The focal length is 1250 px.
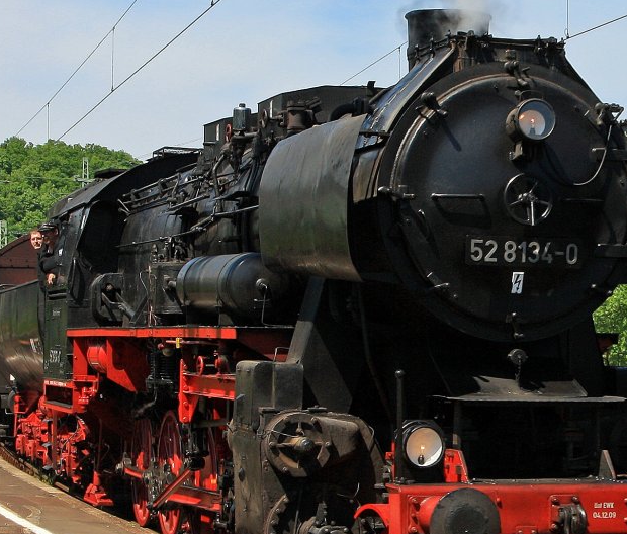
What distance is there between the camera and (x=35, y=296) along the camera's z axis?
50.6ft

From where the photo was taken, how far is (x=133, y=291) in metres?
12.4

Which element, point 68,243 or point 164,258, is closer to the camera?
point 164,258

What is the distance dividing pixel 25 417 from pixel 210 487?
9.11m

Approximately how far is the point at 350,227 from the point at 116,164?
183 ft

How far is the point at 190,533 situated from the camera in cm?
1062

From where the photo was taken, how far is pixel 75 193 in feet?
49.8

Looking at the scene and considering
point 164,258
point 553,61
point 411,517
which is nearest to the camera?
point 411,517

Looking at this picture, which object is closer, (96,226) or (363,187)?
(363,187)

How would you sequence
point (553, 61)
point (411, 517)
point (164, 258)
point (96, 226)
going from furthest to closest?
point (96, 226), point (164, 258), point (553, 61), point (411, 517)

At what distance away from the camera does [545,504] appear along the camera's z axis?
6786mm

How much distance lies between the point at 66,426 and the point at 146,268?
3080 millimetres

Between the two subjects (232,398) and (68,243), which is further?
(68,243)

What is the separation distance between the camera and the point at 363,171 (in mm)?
7424

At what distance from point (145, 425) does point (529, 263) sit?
549 centimetres

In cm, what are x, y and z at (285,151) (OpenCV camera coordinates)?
(-18, -76, 819)

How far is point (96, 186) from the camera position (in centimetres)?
1423

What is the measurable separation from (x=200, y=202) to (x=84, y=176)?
90.1 ft

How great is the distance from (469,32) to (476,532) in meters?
3.09

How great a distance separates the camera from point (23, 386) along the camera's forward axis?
1782 centimetres

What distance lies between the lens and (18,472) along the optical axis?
1726 cm

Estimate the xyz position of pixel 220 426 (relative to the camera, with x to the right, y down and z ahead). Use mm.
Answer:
(-671, 1155, 9045)

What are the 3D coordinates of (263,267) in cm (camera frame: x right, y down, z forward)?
(-35, 0, 871)
